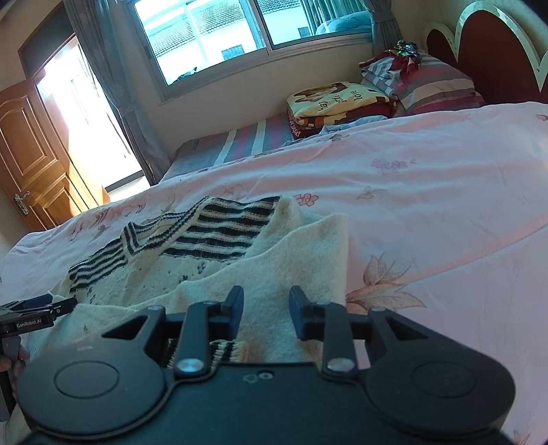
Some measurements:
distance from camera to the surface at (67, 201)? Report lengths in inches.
Depth: 69.4 in.

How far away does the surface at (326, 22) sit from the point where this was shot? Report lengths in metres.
Depth: 1.610 m.

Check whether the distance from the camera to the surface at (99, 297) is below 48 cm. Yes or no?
Yes.

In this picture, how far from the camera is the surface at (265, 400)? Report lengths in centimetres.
I'd say 4.6 cm.

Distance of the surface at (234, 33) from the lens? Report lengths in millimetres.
The surface at (234, 33) sits about 1423 mm away.

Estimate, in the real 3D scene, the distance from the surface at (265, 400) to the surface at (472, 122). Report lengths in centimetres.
Around 45.6 cm.

